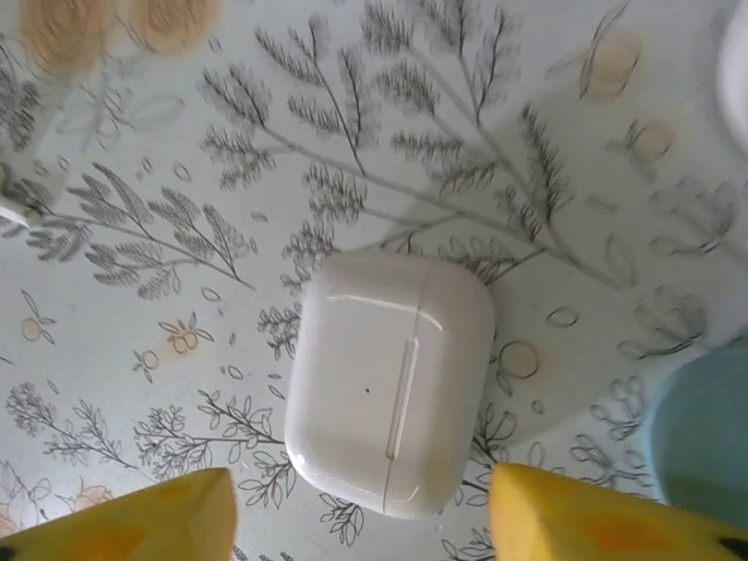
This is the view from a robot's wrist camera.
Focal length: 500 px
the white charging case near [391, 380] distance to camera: 10.4 centimeters
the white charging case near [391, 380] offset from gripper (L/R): Right: 0.6 centimeters
